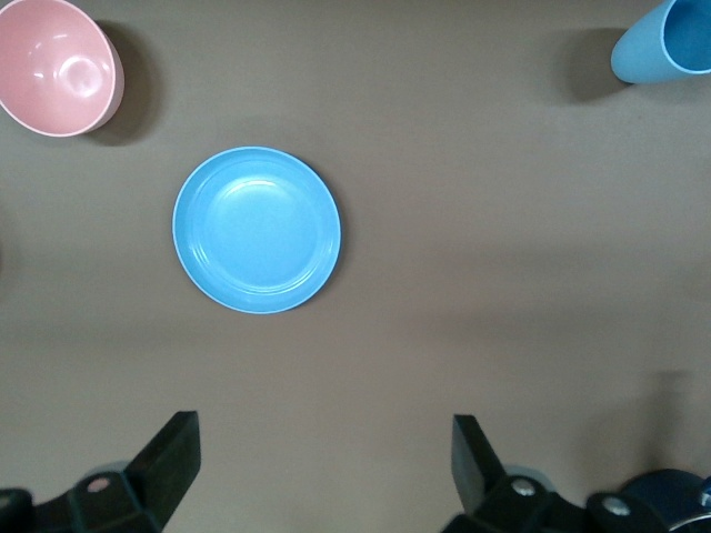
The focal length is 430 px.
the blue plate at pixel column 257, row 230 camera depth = 20.3 inches
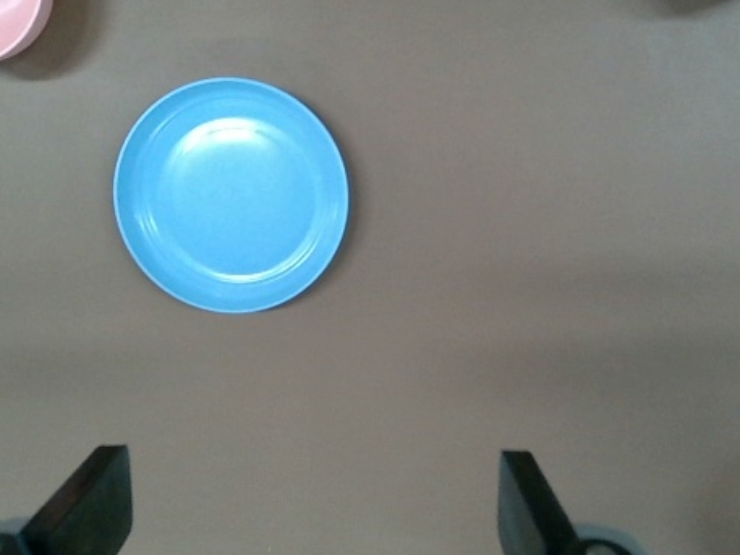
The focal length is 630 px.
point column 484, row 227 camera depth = 21.2 inches
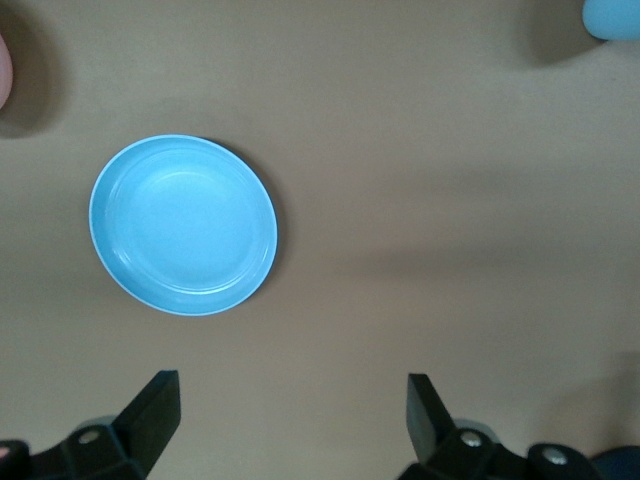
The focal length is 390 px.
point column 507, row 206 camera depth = 16.3 inches
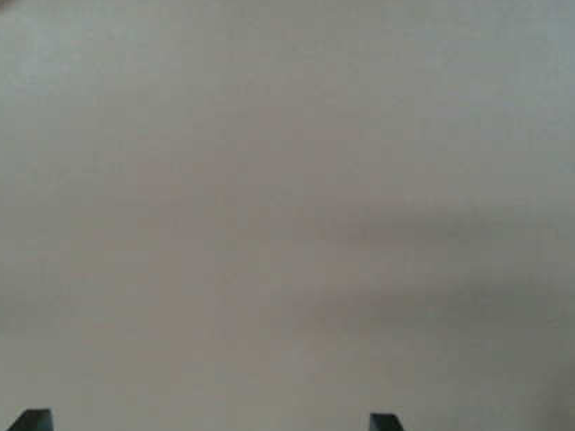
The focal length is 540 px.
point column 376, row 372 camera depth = 22.6 inches
